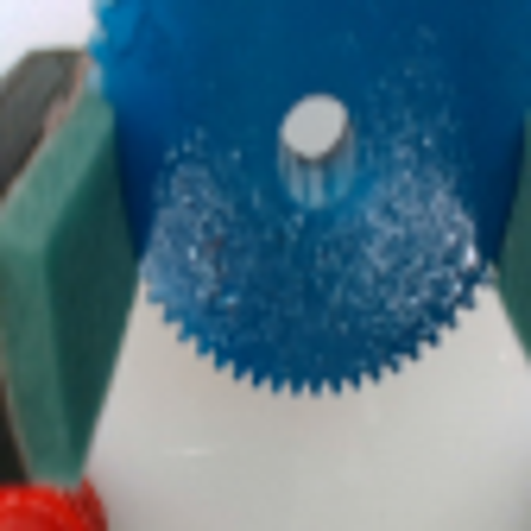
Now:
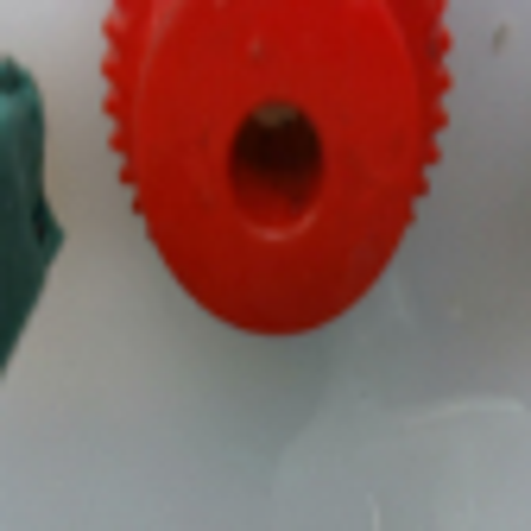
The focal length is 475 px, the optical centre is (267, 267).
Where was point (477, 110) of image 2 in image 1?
out of view
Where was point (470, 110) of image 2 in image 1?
out of view
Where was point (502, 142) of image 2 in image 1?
out of view
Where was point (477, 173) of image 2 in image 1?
out of view
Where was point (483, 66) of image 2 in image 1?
out of view
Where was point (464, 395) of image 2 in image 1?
out of view
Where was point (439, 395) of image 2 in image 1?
out of view
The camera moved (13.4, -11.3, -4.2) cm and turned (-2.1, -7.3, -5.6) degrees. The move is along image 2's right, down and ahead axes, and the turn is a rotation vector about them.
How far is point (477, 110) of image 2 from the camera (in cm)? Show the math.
In image 1: out of view, so can't triangulate
Depth ≈ 26.4 cm
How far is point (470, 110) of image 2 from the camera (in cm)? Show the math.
In image 1: out of view, so can't triangulate
Depth ≈ 26.5 cm
